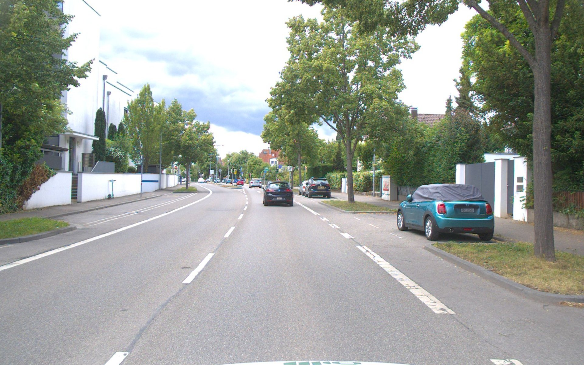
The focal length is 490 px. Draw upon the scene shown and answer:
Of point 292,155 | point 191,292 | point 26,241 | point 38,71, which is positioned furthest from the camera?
point 292,155

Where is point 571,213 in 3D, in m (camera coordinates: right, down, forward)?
(8.15, 0.95, 14.57)

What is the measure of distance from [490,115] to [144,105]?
41690mm

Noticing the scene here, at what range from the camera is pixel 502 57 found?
1444 centimetres

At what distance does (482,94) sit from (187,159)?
43.4 meters

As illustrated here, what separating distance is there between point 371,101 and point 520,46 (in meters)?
17.8

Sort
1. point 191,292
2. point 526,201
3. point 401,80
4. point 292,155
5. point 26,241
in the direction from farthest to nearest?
point 292,155 → point 401,80 → point 526,201 → point 26,241 → point 191,292

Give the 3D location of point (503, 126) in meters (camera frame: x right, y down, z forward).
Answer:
(6.50, -1.57, 15.40)

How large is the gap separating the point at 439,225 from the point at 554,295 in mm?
6274

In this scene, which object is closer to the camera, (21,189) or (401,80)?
(21,189)

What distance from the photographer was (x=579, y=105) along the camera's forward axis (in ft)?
48.5

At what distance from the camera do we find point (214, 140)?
2121 inches

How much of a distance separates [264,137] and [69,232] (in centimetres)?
3793

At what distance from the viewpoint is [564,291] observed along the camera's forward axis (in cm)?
659

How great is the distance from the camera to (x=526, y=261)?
8552 mm

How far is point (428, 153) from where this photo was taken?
2628 centimetres

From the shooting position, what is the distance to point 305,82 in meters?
25.3

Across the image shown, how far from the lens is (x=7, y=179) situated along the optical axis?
1800cm

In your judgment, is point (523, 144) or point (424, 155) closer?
point (523, 144)

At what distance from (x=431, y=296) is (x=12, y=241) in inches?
403

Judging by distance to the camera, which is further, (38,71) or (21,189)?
(21,189)

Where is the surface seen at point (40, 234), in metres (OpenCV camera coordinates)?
(-6.74, 1.38, 12.92)

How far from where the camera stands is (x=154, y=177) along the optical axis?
169 feet
